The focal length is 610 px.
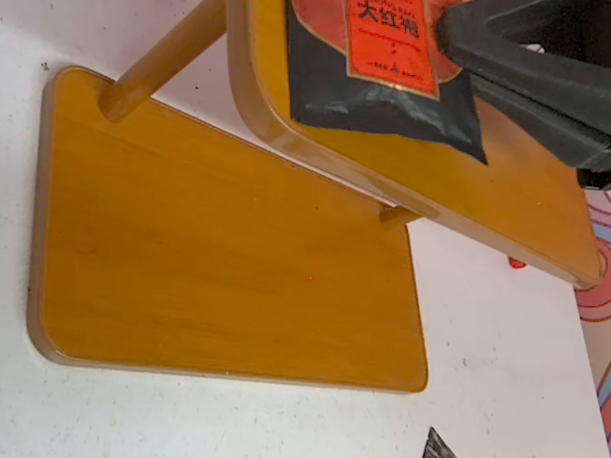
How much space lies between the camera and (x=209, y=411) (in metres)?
0.305

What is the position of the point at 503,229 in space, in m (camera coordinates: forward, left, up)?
(0.281, -0.090, -0.001)

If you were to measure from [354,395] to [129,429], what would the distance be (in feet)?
0.553

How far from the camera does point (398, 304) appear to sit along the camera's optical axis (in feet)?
1.468

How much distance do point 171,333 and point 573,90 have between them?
0.648 feet

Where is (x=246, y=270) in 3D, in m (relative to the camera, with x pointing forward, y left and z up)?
(0.340, 0.034, -0.023)

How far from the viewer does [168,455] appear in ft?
0.918

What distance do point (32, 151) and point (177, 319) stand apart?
0.099 metres

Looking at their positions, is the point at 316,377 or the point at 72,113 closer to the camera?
the point at 72,113

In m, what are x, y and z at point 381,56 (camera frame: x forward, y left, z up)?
(0.213, -0.026, 0.055)

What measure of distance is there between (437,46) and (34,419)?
209mm

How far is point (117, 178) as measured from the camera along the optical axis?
0.961 ft

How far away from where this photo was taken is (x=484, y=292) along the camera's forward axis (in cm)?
58.6

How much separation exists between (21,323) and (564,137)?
232 mm

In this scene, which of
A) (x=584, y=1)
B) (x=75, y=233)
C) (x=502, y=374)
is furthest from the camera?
(x=502, y=374)

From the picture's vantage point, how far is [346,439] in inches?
14.82

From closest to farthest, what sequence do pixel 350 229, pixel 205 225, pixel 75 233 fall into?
1. pixel 75 233
2. pixel 205 225
3. pixel 350 229

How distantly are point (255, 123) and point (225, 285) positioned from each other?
0.513ft

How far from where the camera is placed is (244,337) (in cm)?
32.3

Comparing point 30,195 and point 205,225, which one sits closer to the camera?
point 30,195

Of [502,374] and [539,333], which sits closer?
[502,374]

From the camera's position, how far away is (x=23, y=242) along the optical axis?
258 millimetres

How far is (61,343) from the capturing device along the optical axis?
0.247 meters
